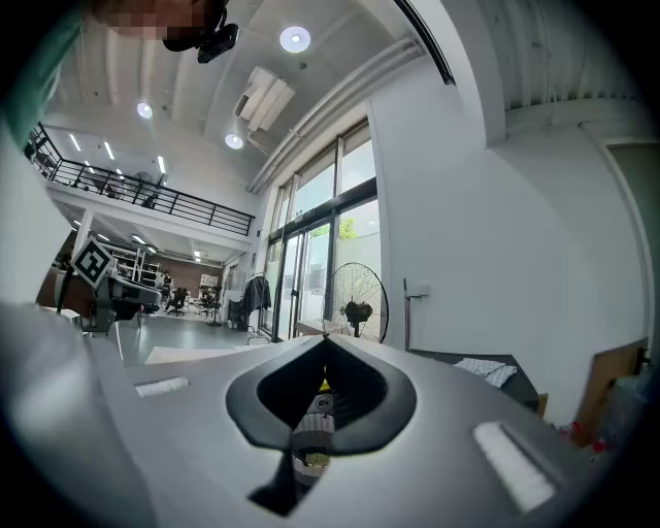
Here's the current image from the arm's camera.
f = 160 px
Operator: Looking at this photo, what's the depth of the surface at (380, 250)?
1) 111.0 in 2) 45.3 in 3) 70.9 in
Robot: 3) 70.9 in
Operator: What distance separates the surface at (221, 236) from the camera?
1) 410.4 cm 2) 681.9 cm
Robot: 1) 410.4 cm
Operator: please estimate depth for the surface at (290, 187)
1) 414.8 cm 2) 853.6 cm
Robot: 1) 414.8 cm
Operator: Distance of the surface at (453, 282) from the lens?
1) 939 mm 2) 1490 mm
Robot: 1) 939 mm
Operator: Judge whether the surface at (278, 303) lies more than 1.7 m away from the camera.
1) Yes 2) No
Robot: 1) Yes
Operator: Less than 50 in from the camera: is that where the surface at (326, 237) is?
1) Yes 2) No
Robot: 2) No
